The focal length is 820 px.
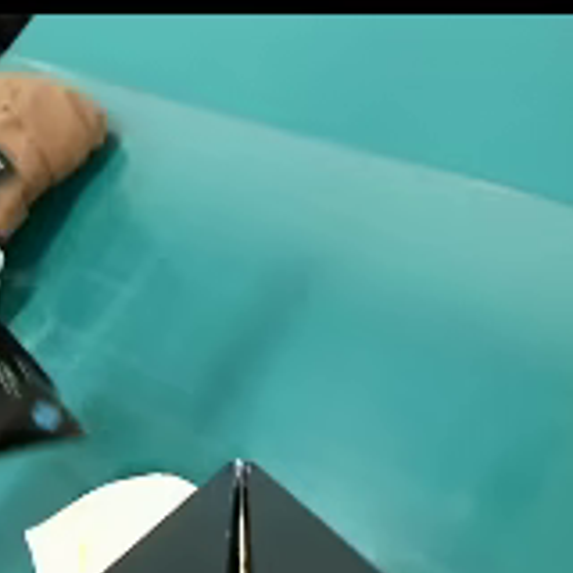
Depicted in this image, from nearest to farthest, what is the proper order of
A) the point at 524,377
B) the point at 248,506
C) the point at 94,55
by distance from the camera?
the point at 248,506 < the point at 524,377 < the point at 94,55

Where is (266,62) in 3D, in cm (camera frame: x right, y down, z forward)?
(-2.2, -22.9, 87.1)

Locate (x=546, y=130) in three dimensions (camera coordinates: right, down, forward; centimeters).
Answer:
(21.8, -13.0, 74.2)

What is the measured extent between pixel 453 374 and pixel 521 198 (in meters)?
0.17

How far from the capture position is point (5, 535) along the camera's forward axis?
65.0cm

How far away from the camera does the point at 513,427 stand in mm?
608

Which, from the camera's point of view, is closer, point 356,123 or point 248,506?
point 248,506

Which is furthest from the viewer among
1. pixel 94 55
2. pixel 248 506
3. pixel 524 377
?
pixel 94 55

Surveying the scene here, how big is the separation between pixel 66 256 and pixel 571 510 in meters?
0.50

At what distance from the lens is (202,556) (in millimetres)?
117

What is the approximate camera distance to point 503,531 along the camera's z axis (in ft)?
1.87

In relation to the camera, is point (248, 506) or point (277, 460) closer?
point (248, 506)

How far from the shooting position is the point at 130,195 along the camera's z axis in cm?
82.1

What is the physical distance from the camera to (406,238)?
0.72 metres

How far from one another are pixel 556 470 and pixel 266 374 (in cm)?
23.0

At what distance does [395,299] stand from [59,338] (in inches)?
12.13

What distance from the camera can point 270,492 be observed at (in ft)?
0.48

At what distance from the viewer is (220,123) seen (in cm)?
84.3

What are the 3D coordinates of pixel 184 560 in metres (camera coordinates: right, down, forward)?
(-0.015, 0.040, 0.115)

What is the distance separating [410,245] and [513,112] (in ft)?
0.51

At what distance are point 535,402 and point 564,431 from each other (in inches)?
1.13

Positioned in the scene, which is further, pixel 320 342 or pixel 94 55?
pixel 94 55

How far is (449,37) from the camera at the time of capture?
827 millimetres
